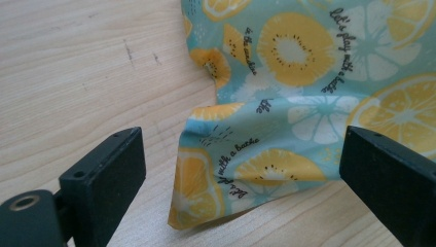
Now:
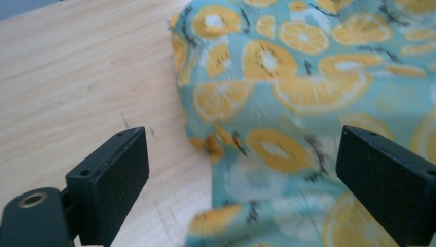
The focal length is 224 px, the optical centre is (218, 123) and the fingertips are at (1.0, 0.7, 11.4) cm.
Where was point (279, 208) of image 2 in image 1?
[294, 101]
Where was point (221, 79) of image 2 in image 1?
out of view
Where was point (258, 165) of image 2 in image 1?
[268, 82]
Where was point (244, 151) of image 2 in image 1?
[253, 68]
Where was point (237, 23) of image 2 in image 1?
out of view
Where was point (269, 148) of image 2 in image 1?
[285, 50]
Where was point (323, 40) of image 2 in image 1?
out of view
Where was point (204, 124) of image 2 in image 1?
[212, 27]
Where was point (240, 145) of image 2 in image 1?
[250, 56]
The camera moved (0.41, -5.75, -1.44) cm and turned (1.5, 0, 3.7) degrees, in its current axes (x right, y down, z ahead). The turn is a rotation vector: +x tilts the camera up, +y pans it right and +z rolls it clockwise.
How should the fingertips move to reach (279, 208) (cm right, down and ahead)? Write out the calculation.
Match in image 1: (294, 101)
Lens distortion: small
Without the rotation = (294, 101) rotated by (-1.5, 0, -3.7) degrees = (292, 102)
Disparity in y = 102 − 208 = -106 px
Pixels from centre = 102 − 123 = -21 px
Depth = (focal length × move down − pixels from centre × move ahead) / disparity = (224 × (-5.75) − (-21) × (-1.44)) / (-106) = (-1288 − 30.24) / (-106) = -1318.24 / (-106) = 12.4 cm
Right of the camera = (x − centre x) × depth / focal length = (279 − 218) × 12.4 / 224 = 3.4 cm
Down from the camera = (y − centre y) × depth / focal length = (208 − 123) × 12.4 / 224 = 4.7 cm
Offset = (right, down, depth) − fingertips = (3.4, 4.7, 12.4) − (1.0, 0.7, 11.4) = (2.4, 4.0, 1.0) cm
Between the fingers? no
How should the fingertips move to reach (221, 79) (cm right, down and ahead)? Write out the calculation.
Match in image 1: out of view, so can't triangulate
Estimated depth ≈ 17.1 cm
Right of the camera = (x − centre x) × depth / focal length = (221 − 218) × 17.1 / 224 = 0.2 cm
Down from the camera = (y − centre y) × depth / focal length = (79 − 123) × 17.1 / 224 = -3.4 cm
Offset = (right, down, depth) − fingertips = (0.2, -3.4, 17.1) − (1.0, 0.7, 11.4) = (-0.8, -4.1, 5.7) cm
Between the fingers? no
